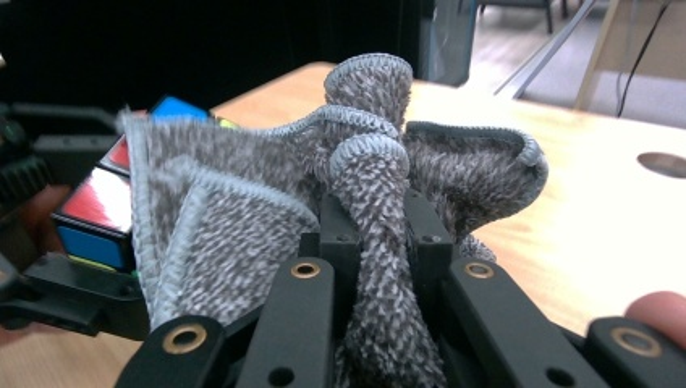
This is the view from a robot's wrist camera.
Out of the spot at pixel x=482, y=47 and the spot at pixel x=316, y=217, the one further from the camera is the spot at pixel x=482, y=47.
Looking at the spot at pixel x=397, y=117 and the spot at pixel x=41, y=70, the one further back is the spot at pixel x=41, y=70.
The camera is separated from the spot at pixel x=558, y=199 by 0.32 m.
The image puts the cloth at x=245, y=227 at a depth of 0.10 m.
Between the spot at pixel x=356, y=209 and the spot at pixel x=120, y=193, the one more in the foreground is the spot at pixel x=356, y=209.
